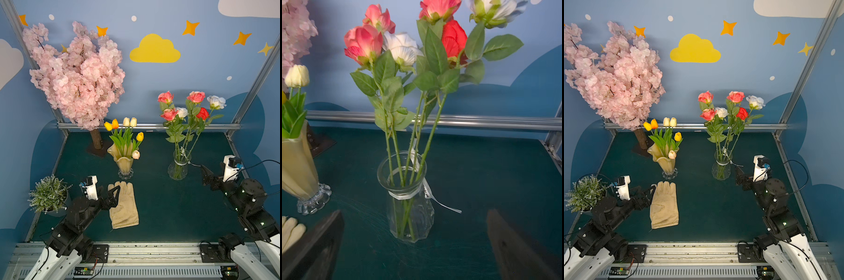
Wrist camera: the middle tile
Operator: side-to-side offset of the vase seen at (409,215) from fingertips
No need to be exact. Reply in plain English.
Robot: The TCP must translate sideways to align with the vase seen at (409,215), by 5 mm to the left.
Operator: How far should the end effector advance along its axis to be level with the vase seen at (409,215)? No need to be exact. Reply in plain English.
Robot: Only counting the approach direction, the vase seen at (409,215) is forward of the fingertip plane by 153 mm.
